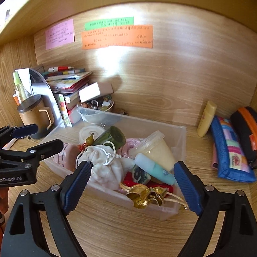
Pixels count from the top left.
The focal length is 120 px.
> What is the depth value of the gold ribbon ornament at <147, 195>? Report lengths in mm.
about 111mm
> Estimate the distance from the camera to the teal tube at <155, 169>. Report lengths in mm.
about 163mm
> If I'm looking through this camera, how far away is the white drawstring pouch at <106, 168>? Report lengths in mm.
about 139mm
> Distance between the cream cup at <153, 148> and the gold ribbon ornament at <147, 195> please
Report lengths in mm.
about 83mm
